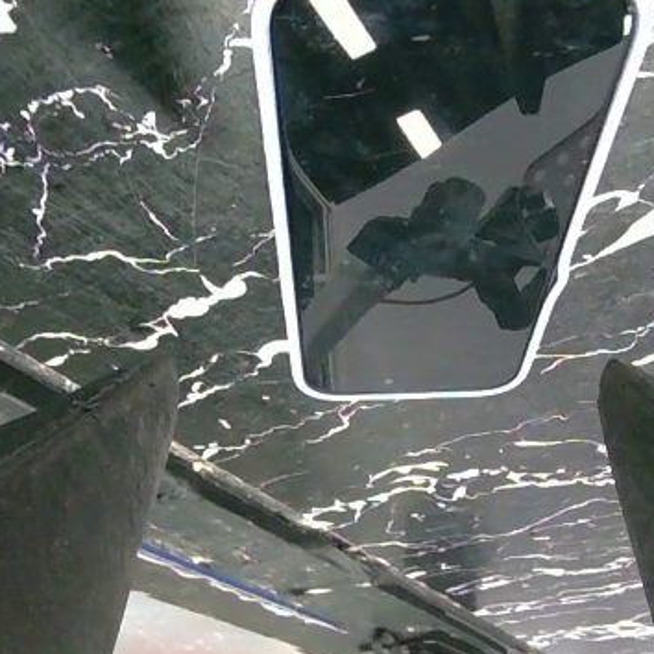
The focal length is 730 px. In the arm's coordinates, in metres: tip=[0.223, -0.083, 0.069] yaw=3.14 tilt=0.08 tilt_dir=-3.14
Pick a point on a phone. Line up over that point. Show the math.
Phone: at (448, 76)
Going straight down, the gripper lands at: (373, 226)
Offset right in the image ≈ 0.015 m
Offset up in the image ≈ 0.043 m
Image right, in the arm's axes = (cos(yaw), sin(yaw)) = (cos(3.14), sin(3.14)) = (-1.000, 0.002)
Image up, in the arm's axes = (-sin(yaw), cos(yaw)) = (-0.002, -1.000)
Move = offset right * image right + offset up * image up = 0.015 * (-1.000, 0.002) + 0.043 * (-0.002, -1.000) = (-0.015, -0.043) m
Target = tip + move = (0.223, -0.083) + (-0.015, -0.043) = (0.208, -0.126) m
Length of the move = sqrt((-0.015)^2 + (-0.043)^2) = 0.046 m
Lined up before the move (within 0.02 m)? 0.046 >= 0.02, so no
